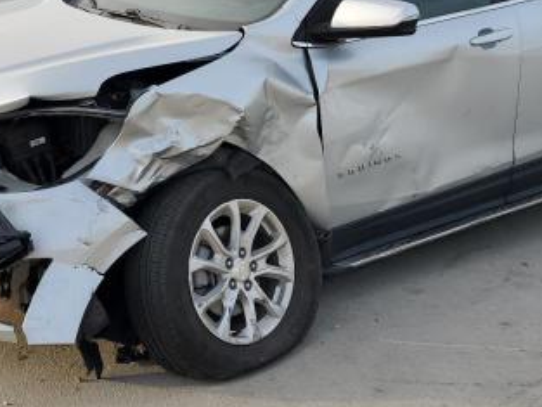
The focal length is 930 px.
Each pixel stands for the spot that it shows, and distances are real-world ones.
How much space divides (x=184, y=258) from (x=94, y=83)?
0.67 m

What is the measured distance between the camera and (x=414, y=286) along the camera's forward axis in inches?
167

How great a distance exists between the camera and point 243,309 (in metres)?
3.47

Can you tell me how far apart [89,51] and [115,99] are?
0.20 meters

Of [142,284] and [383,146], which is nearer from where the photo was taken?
[142,284]

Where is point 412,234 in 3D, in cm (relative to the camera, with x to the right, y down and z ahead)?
(61, 13, 402)

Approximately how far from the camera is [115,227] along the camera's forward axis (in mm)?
3088

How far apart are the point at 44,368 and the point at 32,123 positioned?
0.96 metres

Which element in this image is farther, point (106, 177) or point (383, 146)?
point (383, 146)

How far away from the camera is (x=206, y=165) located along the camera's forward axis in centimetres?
331

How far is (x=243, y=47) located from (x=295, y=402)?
130cm

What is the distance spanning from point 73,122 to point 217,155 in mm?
539

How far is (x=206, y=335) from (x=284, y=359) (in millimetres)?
429

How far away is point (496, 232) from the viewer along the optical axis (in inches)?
193

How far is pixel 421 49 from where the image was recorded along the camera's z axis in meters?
3.83

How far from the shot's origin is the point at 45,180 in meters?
3.33

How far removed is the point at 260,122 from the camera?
3391 millimetres

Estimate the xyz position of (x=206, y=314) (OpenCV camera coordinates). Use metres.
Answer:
(-0.23, 0.40, 3.43)

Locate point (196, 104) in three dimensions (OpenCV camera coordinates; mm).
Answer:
(-260, -345, 3252)

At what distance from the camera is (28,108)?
3.14 metres
